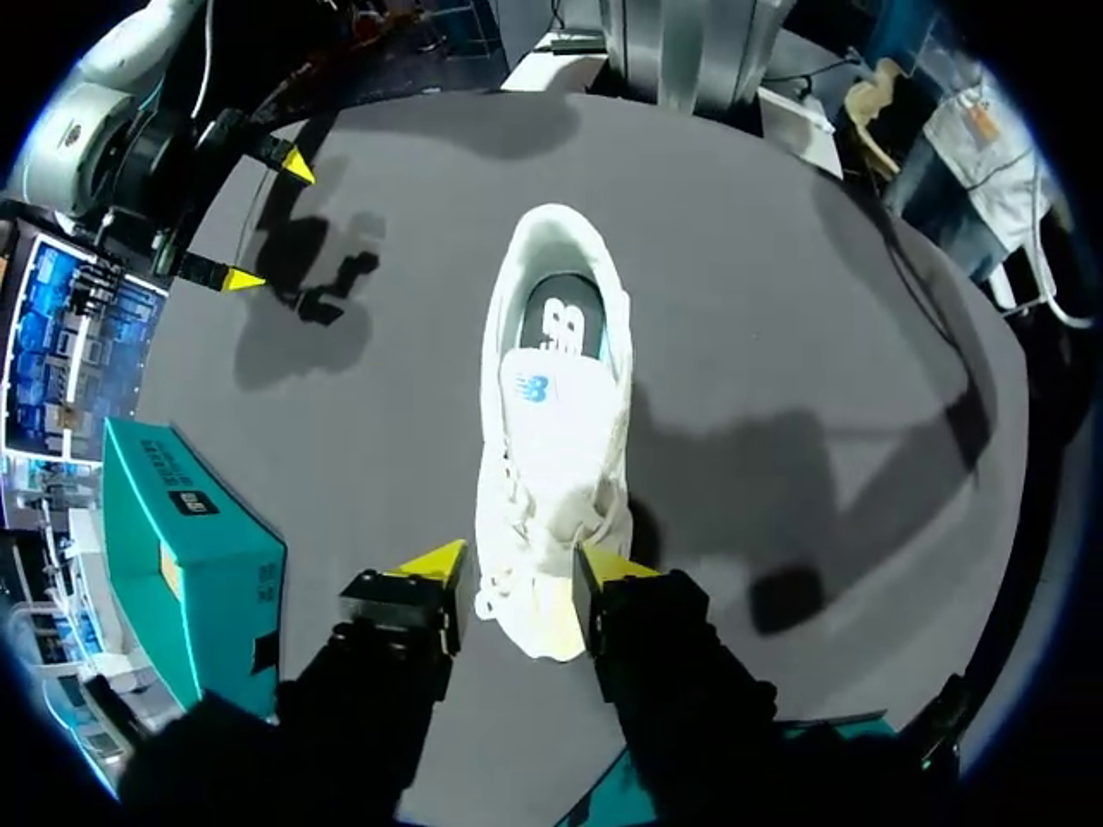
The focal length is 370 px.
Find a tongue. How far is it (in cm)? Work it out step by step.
Location: (557, 395)
Edge pixels: (555, 352), (572, 534)
Apparent span = sqrt((572 - 555)^2 + (534 - 352)^2) = 183 px
Physical span: about 9.8 cm
Depth = focal length * physical span / apparent span = 370 * 9.8 / 183 = 19.8 cm
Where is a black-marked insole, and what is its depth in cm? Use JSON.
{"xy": [564, 310], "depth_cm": 24.3}
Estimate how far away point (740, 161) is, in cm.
28.0
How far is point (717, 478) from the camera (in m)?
0.253
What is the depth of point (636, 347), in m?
0.276
